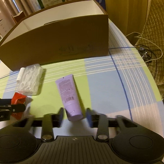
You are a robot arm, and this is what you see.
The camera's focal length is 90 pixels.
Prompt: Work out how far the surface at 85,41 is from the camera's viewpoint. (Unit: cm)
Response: Close to 20.5 centimeters.

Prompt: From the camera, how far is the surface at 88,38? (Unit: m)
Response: Estimated at 0.196 meters.

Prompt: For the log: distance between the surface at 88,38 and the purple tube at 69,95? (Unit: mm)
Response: Estimated: 132 millimeters.

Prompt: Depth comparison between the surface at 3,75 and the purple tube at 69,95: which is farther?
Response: The surface at 3,75 is more distant.

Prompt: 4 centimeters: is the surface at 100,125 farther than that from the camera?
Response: yes

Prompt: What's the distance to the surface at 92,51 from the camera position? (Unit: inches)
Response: 9.2 inches or so.

